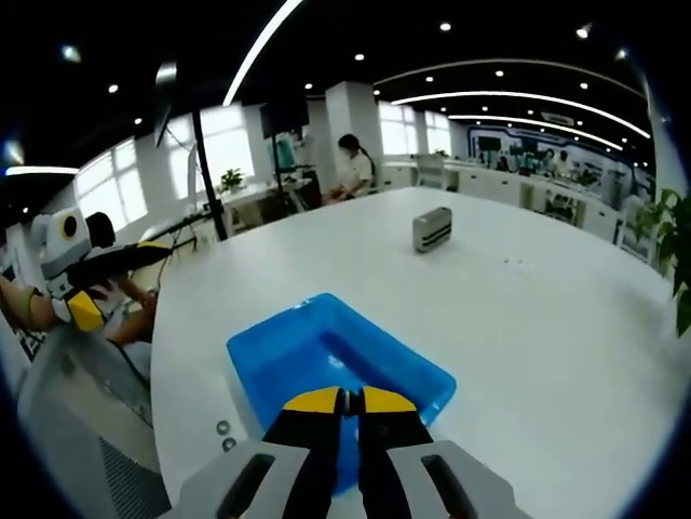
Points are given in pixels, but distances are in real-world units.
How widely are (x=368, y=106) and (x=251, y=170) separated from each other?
2503 mm

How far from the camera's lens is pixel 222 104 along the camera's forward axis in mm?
2725

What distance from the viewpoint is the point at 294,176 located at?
7.191 ft

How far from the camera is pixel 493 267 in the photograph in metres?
0.35

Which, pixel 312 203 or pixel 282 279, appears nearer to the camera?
pixel 282 279

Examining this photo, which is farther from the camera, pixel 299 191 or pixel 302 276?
pixel 299 191

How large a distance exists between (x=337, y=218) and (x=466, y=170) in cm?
232.1

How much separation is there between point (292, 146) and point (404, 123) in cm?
469.3

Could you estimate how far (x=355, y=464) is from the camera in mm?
129

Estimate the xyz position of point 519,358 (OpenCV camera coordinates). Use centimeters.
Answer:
(18.7, 8.7, 18.5)

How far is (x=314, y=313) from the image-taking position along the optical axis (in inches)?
9.48

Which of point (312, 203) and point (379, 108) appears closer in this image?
point (312, 203)

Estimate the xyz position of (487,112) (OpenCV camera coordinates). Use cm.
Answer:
(373.5, -442.2, 401.2)

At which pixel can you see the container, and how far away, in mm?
(324,351), 235 mm

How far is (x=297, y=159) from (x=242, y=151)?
2645mm

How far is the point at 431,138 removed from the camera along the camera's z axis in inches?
209.72

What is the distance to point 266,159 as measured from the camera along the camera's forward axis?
3.68 meters

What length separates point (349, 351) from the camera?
22.8cm
